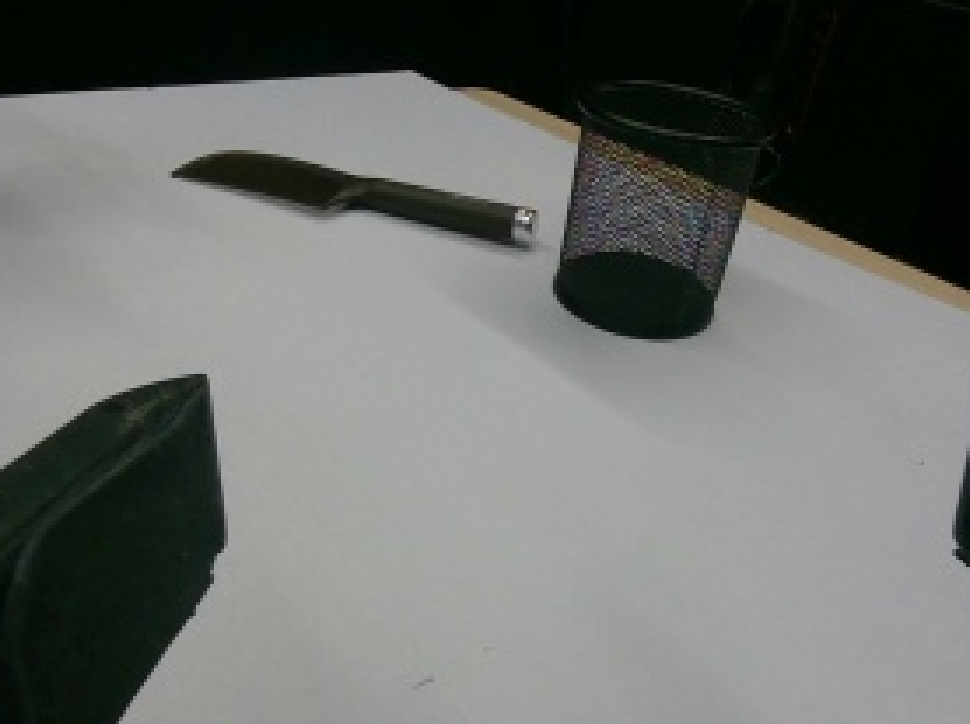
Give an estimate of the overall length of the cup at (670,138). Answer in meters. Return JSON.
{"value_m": 0.125}

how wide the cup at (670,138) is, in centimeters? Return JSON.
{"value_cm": 7.6}

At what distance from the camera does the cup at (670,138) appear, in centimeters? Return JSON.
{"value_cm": 31.2}

